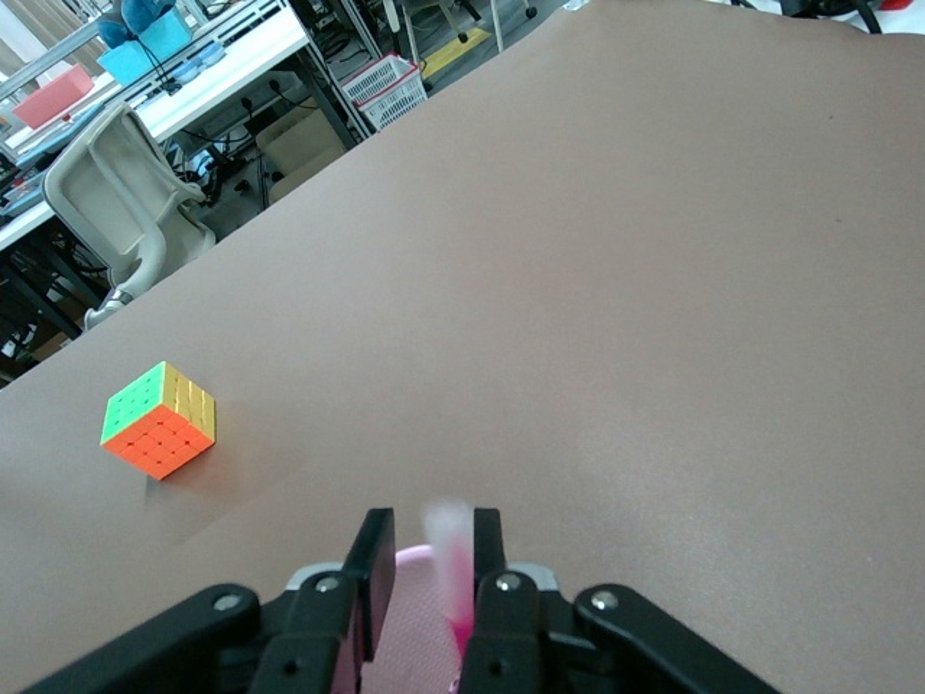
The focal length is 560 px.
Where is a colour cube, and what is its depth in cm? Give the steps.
Location: (159, 425)
Endpoints: (115, 453), (204, 391)
Apparent size = sqrt((204 - 115)^2 + (453 - 391)^2) = 108 px
Physical size ≈ 8.5 cm
Depth = focal length * physical size / apparent size = 560 * 8.5 / 108 = 44.1 cm
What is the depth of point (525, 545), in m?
0.289
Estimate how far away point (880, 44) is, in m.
0.411
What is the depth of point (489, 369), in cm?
38.1
